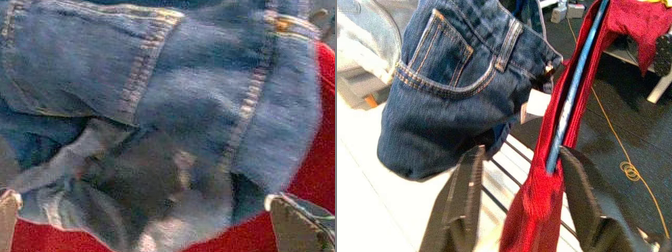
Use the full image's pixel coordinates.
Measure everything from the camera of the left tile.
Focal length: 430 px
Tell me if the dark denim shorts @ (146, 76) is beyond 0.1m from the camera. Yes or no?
yes
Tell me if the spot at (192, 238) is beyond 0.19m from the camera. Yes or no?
yes
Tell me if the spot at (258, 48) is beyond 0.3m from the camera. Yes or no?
no
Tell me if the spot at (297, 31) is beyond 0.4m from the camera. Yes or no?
no
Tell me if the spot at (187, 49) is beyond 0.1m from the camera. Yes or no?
yes
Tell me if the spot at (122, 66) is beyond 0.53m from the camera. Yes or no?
no
